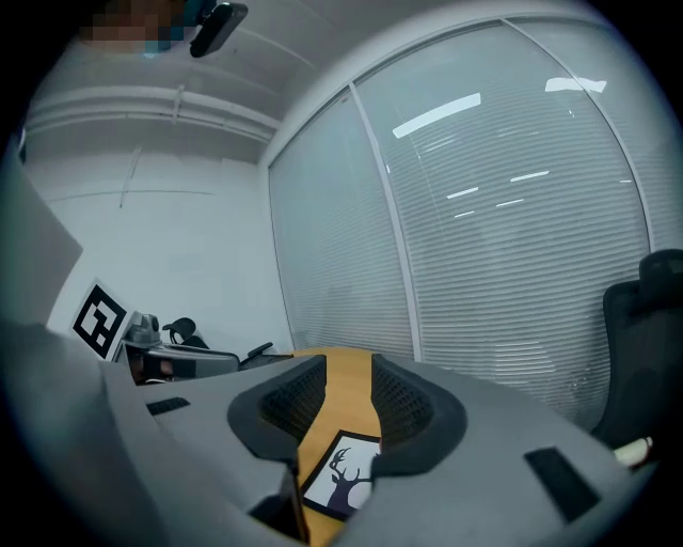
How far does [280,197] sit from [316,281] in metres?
0.898

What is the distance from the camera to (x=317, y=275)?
1.113m

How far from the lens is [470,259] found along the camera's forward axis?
1.728ft

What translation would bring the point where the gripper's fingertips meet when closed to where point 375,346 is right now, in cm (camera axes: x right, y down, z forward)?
(18.9, 36.4, 74.7)

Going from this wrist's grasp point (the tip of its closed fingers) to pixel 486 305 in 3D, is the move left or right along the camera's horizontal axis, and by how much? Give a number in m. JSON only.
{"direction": "right", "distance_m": 0.560}

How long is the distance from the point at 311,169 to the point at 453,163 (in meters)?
0.937

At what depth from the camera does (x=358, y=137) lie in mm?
784

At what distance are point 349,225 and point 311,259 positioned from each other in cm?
40.0

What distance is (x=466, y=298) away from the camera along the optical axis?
545mm

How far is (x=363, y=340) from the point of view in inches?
35.65

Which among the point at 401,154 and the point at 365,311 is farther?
the point at 365,311

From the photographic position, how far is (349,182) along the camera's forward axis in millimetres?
860

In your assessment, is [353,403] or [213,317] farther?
[213,317]

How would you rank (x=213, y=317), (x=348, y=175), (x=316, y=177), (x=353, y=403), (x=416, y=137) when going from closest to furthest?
(x=353, y=403)
(x=416, y=137)
(x=348, y=175)
(x=316, y=177)
(x=213, y=317)

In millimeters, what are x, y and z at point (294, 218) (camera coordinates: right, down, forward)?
(-394, -438, 1238)

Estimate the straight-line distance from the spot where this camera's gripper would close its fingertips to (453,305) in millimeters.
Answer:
667

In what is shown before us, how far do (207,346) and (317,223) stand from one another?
139.0 centimetres

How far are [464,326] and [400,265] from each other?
383 millimetres

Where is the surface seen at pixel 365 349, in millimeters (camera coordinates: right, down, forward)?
(134, 456, 893)

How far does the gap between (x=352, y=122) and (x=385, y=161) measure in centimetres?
42.6

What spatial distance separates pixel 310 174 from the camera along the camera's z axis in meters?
1.074

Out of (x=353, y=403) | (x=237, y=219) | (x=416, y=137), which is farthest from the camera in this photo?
(x=237, y=219)

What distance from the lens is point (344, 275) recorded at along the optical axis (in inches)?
37.48

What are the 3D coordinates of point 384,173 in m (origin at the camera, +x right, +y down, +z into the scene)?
(0.207, -0.489, 0.710)

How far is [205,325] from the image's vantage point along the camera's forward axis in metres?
1.102

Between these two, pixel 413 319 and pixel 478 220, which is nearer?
pixel 478 220

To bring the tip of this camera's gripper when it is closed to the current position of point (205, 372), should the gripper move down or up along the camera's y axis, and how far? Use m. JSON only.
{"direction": "down", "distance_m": 0.049}
